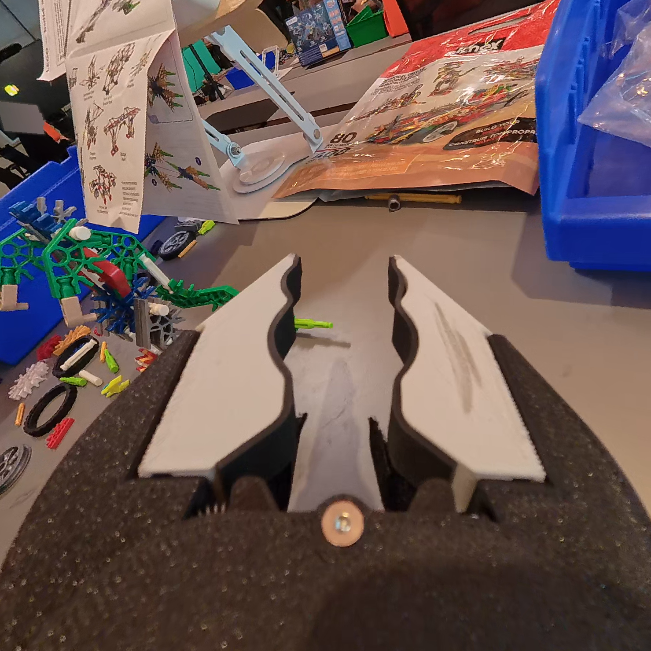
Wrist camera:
The distance from the camera to the point at column 311, row 285 is 26.7cm.
The point at column 454, row 207 lies at a distance from the point at column 311, row 285 of about 11.9cm.
The point at column 243, row 64 has a depth from the camera of 29.2cm.
In this photo, of the point at column 575, row 123 and the point at column 261, row 347, the one closer to the camera is the point at column 261, row 347.
Comparing the point at column 459, row 24 with the point at column 454, row 207, the nearer to the camera is the point at column 454, row 207.
